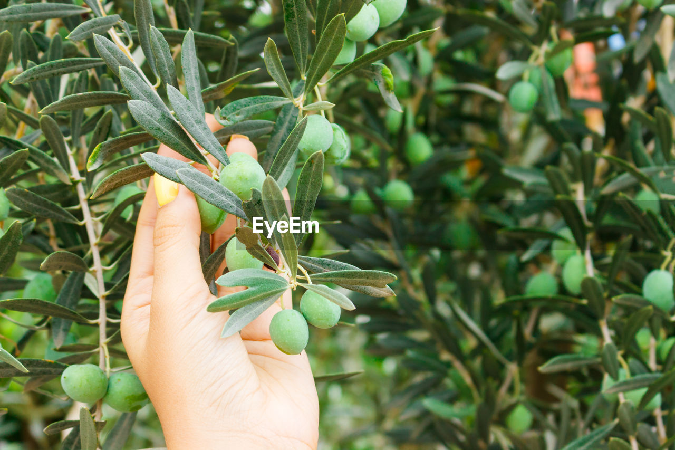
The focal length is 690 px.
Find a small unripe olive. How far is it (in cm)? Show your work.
Location: (242, 175)
Endpoints: (234, 153), (250, 198)
Size in the image = √((250 - 234)² + (198 - 153)²) = 48 px
True size ≈ 2.0 cm
Distance from the camera = focal length × true size / size in the image = 690 × 2.0 / 48 = 28.8 cm
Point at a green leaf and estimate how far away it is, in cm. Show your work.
Location: (380, 53)
Endpoints: (329, 79), (436, 28)
Size in the image = √((436 - 329)² + (79 - 28)²) = 119 px
True size ≈ 5.3 cm
Distance from the camera = focal length × true size / size in the image = 690 × 5.3 / 119 = 30.7 cm
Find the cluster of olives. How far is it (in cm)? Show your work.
Location: (103, 387)
Endpoints: (60, 376), (147, 399)
Size in the image = √((147 - 60)² + (399 - 376)²) = 90 px
True size ≈ 4.6 cm
Distance from the camera = focal length × true size / size in the image = 690 × 4.6 / 90 = 35.3 cm
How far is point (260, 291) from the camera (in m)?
0.286
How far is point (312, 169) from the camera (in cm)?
29.3
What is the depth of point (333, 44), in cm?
30.3
